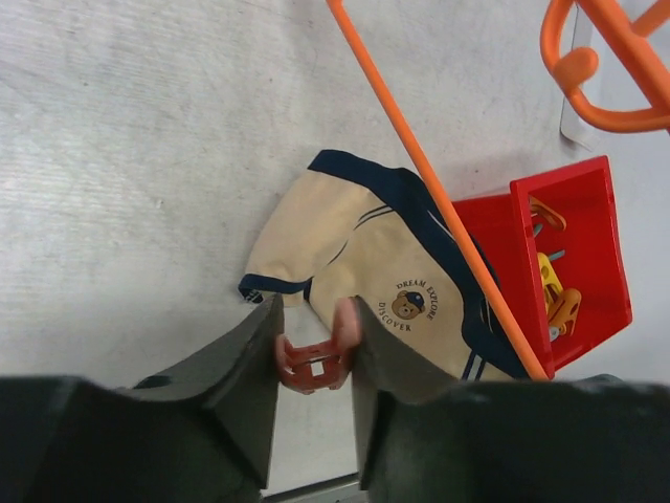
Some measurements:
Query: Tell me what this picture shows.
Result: My gripper is above a beige and navy garment, with an orange plastic bar over it and a red bin of colourful clips beside it.
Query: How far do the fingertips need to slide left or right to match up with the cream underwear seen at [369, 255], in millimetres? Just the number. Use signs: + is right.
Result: +26
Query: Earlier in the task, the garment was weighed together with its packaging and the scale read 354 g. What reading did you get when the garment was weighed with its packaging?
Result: 354 g
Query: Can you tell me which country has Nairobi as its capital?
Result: Kenya
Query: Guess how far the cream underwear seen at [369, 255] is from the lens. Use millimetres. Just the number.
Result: 259
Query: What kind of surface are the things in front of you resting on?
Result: A plain, light grey surface
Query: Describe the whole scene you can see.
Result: A beige piece of clothing with navy trim and a small bear print lies on a light grey surface, below my dark gripper's view. An orange plastic frame with a long bar crosses over it. To the right is a red container holding some orange and yellow clips.
